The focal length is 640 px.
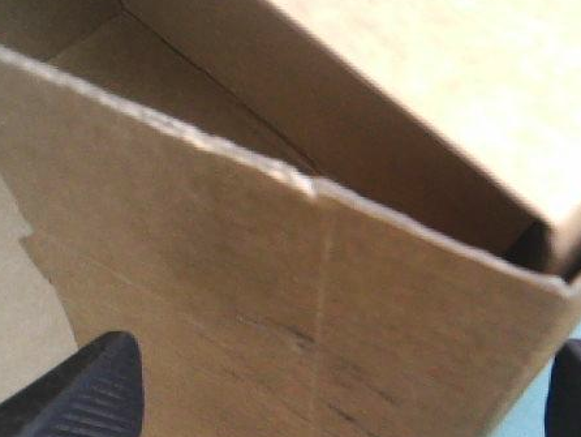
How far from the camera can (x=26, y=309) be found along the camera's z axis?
0.286 metres

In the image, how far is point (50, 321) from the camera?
28.3 cm

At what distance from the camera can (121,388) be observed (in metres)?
0.114

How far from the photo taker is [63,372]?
0.103 meters

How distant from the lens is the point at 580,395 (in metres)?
0.104

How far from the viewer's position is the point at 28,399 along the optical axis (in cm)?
9.5

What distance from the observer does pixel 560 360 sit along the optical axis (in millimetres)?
112
